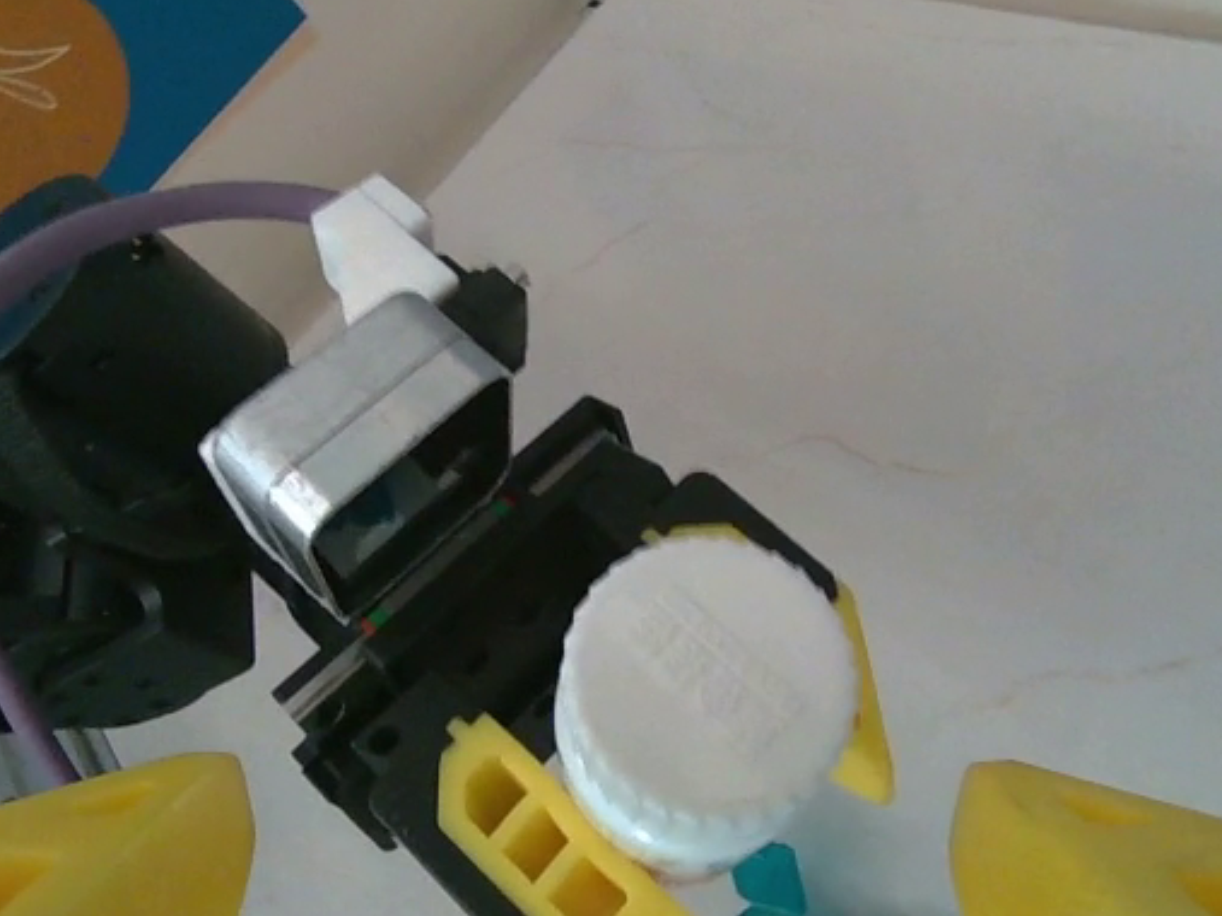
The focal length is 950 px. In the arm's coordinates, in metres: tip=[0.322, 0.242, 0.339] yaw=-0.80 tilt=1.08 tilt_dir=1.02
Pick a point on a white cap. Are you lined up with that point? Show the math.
White cap: pixel (707, 666)
Going straight down, the gripper lands at: (714, 857)
Gap right in the picture ≈ 0.002 m
Gap up in the picture ≈ 0.023 m
Picture right, in the arm's axes = (cos(yaw), sin(yaw)) = (cos(-0.80), sin(-0.80)) = (0.697, -0.717)
Picture up, in the arm's axes = (-sin(yaw), cos(yaw)) = (0.717, 0.697)
Move = gap right · picture right + gap up · picture up = 0.002 · (0.697, -0.717) + 0.023 · (0.717, 0.697) = (0.018, 0.015) m
Goal = tip + move = (0.322, 0.242) + (0.018, 0.015) = (0.340, 0.257) m
Distance to move = √(0.018² + 0.015²) = 0.023 m
Lined up (within 0.02 m)? 0.023 ≥ 0.02, so no
